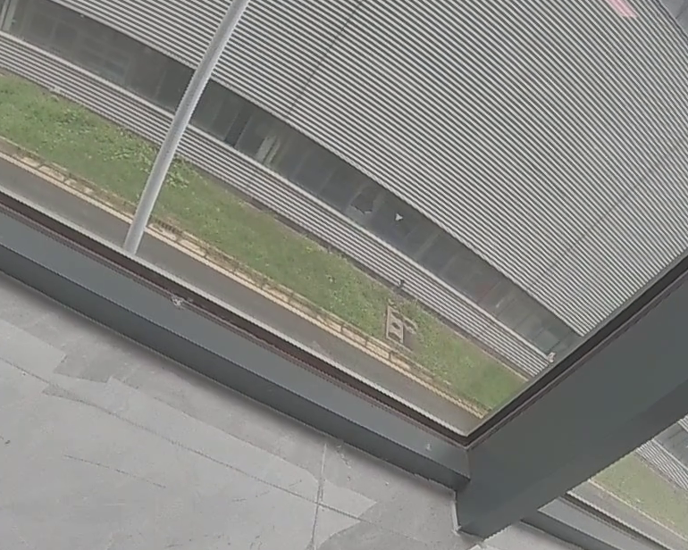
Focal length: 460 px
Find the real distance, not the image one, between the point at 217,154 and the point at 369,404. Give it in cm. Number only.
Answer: 42.5
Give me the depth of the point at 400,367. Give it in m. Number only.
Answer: 0.719
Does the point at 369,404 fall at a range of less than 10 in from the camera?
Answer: no
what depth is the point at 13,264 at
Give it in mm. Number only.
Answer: 553
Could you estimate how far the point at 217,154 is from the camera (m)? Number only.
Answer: 0.577
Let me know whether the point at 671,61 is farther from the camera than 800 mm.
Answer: no
